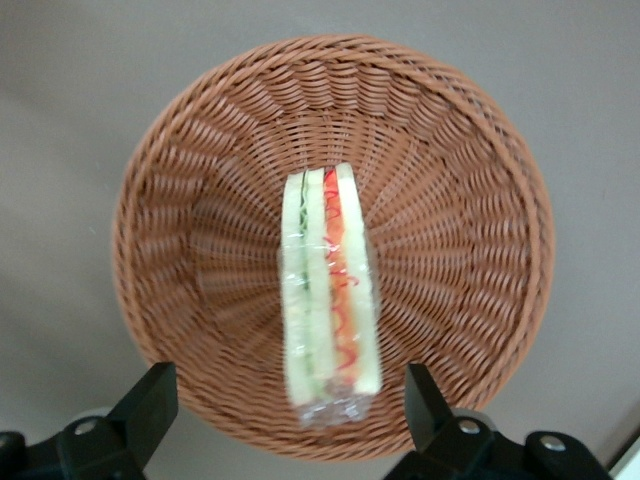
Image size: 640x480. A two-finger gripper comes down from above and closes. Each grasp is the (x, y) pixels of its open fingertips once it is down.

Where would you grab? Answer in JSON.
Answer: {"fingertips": [[265, 352], [402, 324]]}

